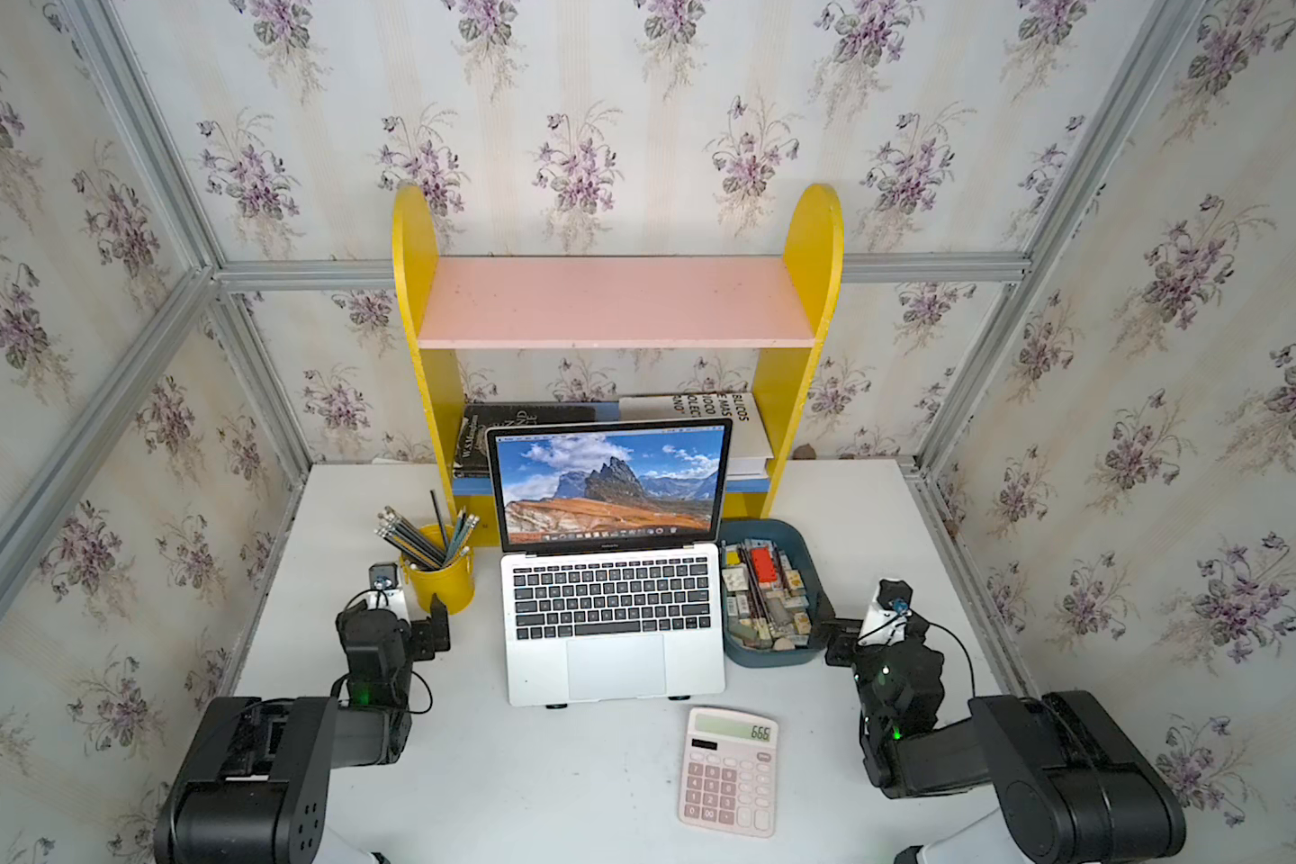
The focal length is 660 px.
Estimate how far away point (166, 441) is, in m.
0.89
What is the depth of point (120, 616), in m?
0.80
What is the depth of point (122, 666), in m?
0.81
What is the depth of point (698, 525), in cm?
90.7
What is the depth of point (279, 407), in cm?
113.1
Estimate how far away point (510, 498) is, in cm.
84.7
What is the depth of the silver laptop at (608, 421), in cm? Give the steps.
Edge pixels: (487, 426), (730, 416)
True size ≈ 29.3 cm
Apparent size = √((730 − 487)² + (426 − 416)²) = 243 px
Distance from the camera = focal length × true size / apparent size = 660 × 29.3 / 243 = 79.6 cm
